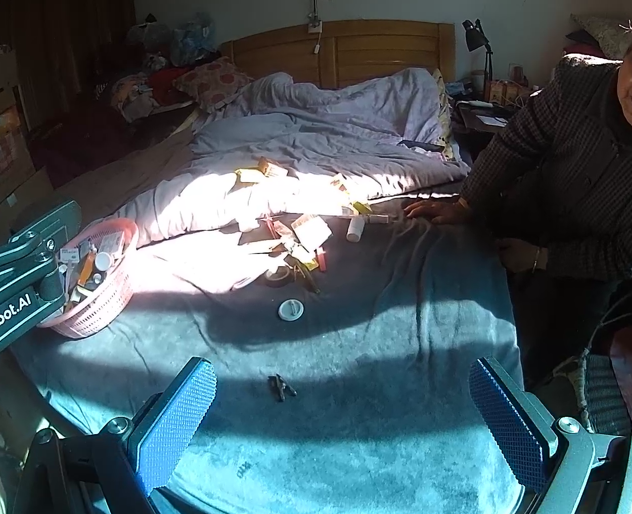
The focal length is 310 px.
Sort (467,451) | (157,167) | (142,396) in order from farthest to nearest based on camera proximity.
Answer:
(157,167), (142,396), (467,451)

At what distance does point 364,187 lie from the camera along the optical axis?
0.91m

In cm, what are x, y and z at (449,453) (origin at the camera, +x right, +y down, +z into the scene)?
(17.9, 26.9, 34.0)

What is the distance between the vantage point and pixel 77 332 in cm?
55.4

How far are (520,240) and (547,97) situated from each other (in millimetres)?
407

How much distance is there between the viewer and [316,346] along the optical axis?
0.52 m

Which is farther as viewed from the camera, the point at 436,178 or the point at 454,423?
the point at 436,178

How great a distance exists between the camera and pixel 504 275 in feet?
1.98

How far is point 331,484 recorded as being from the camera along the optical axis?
1.099 feet

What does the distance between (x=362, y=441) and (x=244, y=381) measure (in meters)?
0.22

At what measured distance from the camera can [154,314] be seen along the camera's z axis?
0.62 meters

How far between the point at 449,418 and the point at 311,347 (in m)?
0.26

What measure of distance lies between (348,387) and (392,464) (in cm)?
14.2

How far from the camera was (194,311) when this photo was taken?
0.62m

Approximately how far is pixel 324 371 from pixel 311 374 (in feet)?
0.07

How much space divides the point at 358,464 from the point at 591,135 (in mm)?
755

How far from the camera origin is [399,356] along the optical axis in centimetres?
48.3

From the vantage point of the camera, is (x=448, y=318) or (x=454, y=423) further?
(x=448, y=318)

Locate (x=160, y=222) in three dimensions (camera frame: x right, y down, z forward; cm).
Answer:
(-46.2, -10.2, 84.2)

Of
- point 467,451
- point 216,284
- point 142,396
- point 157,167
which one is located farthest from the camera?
point 157,167

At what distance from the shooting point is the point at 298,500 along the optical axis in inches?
12.64

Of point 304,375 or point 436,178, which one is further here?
point 436,178

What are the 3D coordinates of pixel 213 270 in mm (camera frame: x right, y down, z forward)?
(-249, 33, 731)
